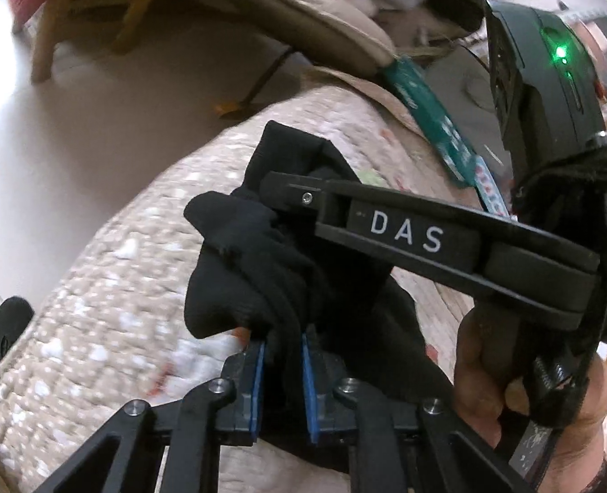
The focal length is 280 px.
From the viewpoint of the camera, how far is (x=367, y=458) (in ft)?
0.150

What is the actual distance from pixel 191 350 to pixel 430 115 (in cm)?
60.1

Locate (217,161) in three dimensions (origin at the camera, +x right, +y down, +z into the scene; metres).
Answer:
(-0.082, -0.082, 0.248)

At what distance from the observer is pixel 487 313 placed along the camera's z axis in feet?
0.275

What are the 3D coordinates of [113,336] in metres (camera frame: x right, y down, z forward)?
(-0.112, 0.053, 0.129)

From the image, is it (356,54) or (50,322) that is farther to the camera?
(356,54)

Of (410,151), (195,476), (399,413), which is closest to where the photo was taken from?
(195,476)

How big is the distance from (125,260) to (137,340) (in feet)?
0.191

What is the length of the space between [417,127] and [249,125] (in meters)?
0.399

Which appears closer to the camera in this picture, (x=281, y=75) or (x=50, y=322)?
(x=50, y=322)

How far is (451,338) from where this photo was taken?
17.30 inches

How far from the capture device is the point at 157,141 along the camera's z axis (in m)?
0.528

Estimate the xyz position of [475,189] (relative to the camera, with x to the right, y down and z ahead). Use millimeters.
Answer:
(481, -163, 652)

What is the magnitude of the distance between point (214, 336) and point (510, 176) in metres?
0.874

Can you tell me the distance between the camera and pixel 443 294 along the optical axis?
0.444m

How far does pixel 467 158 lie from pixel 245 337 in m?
0.654

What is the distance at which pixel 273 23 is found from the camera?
41.0 centimetres

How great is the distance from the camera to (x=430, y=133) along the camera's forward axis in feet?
1.725

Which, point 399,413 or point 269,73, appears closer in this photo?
point 399,413

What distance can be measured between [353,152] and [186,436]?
364 millimetres

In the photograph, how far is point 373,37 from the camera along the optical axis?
1.316ft

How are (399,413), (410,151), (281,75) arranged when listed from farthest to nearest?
(281,75) → (410,151) → (399,413)

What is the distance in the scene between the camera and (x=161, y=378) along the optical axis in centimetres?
12.9
